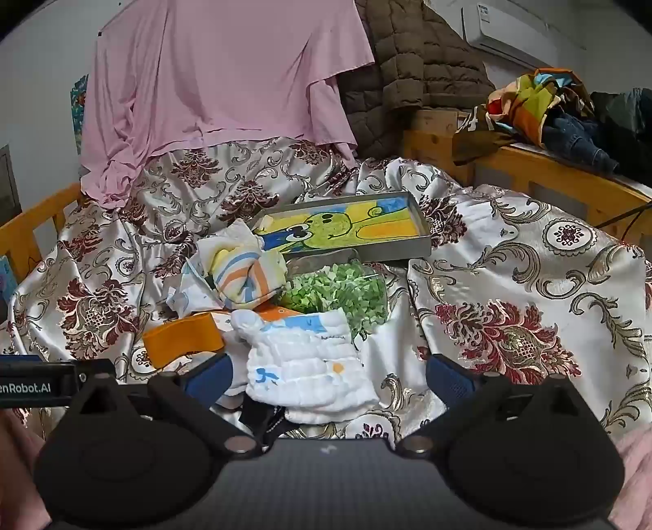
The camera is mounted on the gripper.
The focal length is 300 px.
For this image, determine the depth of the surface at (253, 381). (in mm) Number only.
238
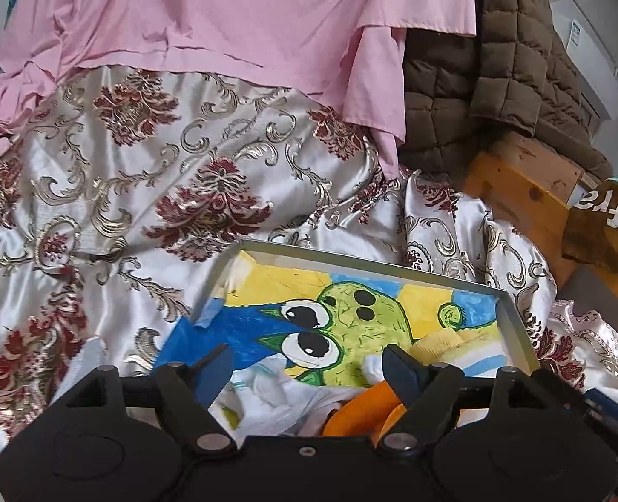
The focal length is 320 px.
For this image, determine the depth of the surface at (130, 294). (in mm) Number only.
294
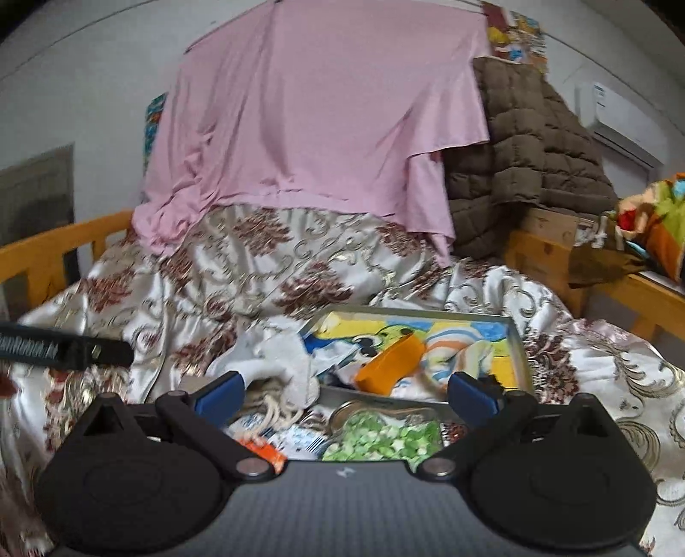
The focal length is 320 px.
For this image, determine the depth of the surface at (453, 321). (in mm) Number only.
556
